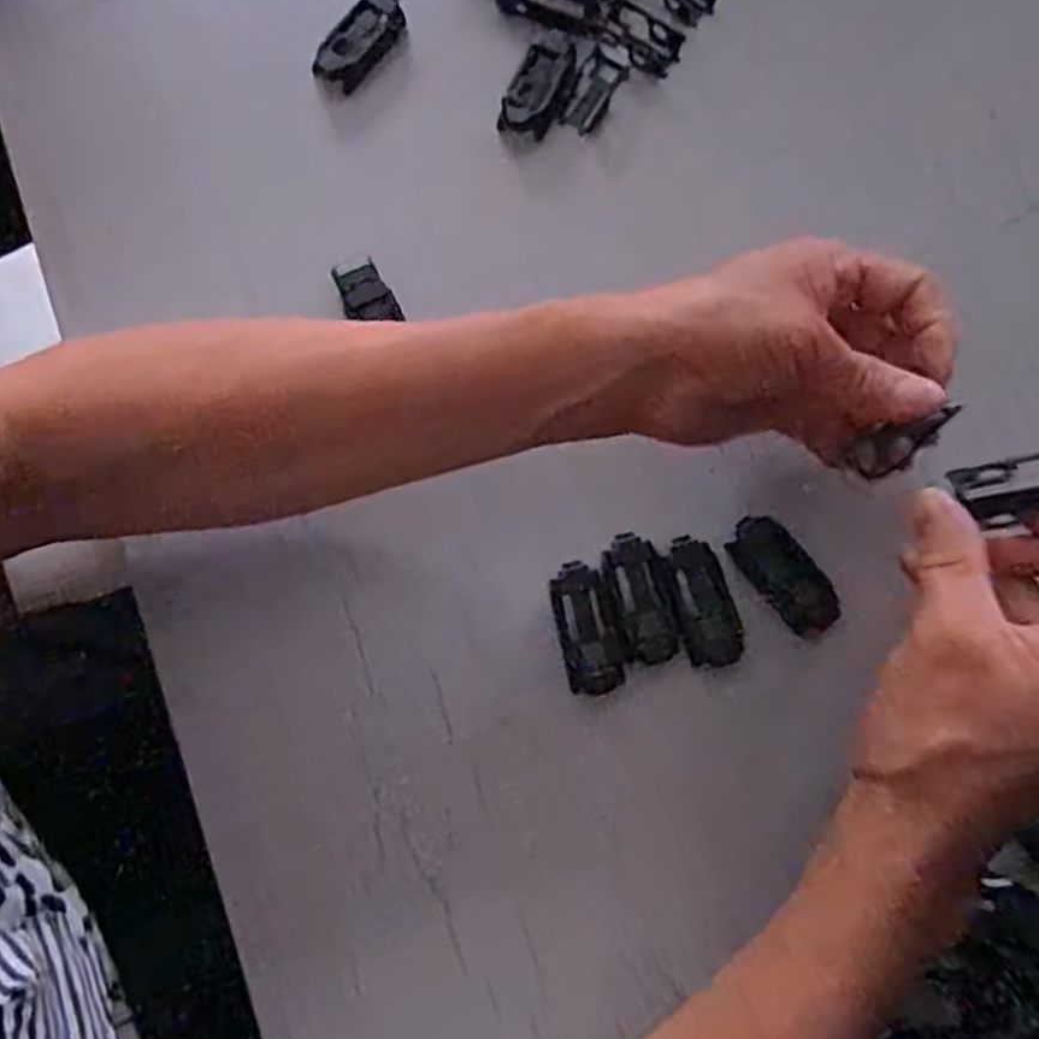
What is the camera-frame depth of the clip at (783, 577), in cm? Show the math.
Edge pixels: (738, 522), (831, 627)
Real size across the view ≈ 5.5 cm
Apparent size = √((831 - 738)² + (627 - 522)²) = 140 px
Focal length ≈ 920 px
Distance from the camera = focal length · real size / apparent size = 920 · 5.5 / 140 = 36.1 cm
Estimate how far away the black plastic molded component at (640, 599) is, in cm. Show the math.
Edge pixels: (624, 533), (655, 664)
Real size across the view ≈ 5.3 cm
Apparent size = √((655 - 624)² + (664 - 533)²) = 135 px
Distance from the camera = focal length · real size / apparent size = 920 · 5.3 / 135 = 36.1 cm
